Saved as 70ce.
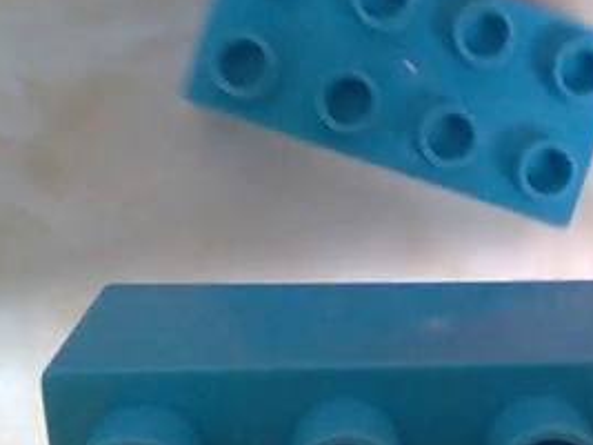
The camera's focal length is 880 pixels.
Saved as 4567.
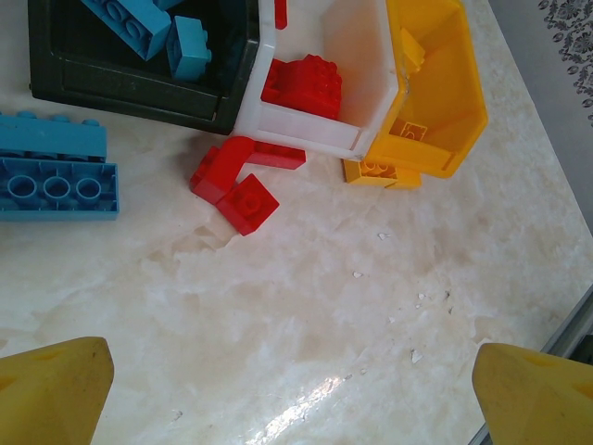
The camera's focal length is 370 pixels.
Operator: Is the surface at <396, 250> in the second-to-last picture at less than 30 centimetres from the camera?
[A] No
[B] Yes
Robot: B
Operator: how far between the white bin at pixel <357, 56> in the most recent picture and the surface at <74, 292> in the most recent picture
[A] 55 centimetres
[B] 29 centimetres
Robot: B
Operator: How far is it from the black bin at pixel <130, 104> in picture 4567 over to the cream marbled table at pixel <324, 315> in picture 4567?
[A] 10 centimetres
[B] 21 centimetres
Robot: B
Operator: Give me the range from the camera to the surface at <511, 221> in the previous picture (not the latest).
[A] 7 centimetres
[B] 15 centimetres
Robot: B
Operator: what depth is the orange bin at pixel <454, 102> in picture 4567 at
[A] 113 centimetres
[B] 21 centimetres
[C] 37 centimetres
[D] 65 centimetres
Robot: C
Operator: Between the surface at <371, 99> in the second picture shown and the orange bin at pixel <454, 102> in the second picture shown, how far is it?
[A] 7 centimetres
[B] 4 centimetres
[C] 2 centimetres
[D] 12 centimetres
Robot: D
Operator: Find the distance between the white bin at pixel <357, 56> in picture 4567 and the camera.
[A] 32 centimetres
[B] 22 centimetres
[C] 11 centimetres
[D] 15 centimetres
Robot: A
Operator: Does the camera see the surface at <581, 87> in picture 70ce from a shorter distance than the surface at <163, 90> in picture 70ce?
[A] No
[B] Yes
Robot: B
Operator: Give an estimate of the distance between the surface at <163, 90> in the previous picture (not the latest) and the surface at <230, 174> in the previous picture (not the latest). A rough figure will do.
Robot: 2 centimetres
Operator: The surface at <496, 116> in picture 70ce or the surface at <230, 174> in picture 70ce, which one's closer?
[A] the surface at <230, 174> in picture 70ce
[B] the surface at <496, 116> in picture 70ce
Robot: B
